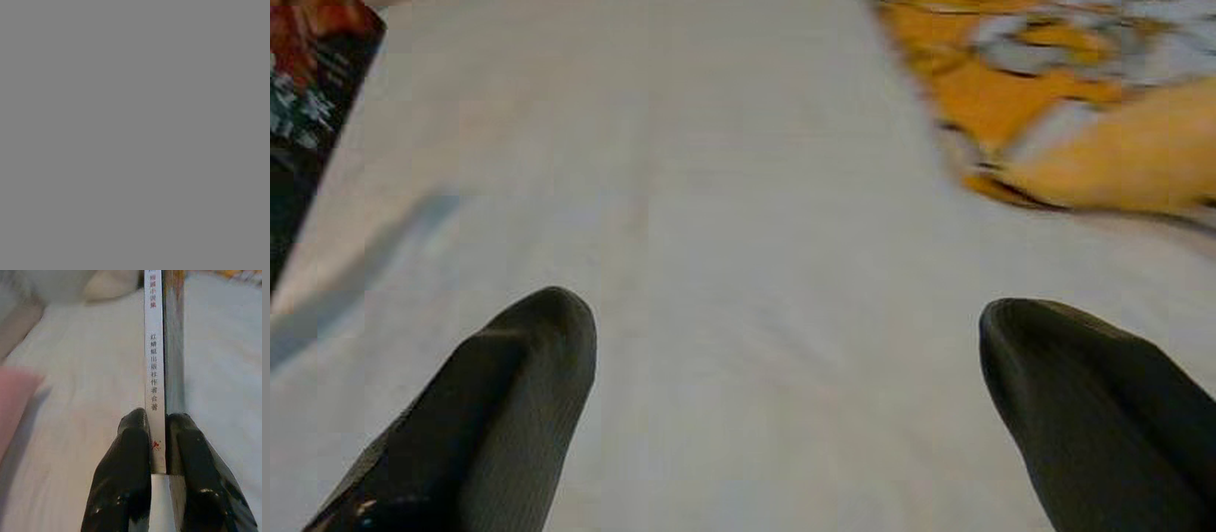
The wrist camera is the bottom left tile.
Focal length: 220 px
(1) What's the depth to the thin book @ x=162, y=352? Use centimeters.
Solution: Approximately 8.4cm.
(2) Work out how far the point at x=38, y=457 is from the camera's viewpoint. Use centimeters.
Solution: Approximately 31.0cm.
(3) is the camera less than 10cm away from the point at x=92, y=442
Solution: No.
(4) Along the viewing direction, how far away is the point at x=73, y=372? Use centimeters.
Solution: Approximately 49.5cm.
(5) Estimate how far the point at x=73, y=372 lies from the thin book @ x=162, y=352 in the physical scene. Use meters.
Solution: Approximately 0.436m.
